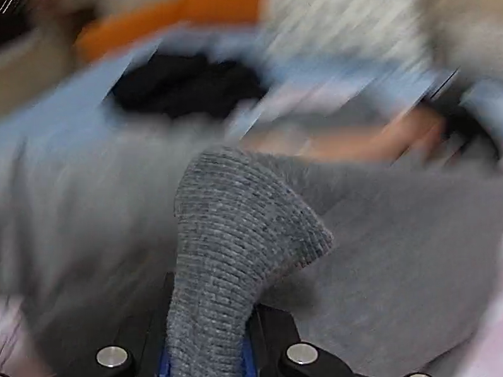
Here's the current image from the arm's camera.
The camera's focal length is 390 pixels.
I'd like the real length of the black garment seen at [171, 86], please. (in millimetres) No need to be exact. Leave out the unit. 339
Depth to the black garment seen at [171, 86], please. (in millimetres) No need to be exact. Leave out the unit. 823
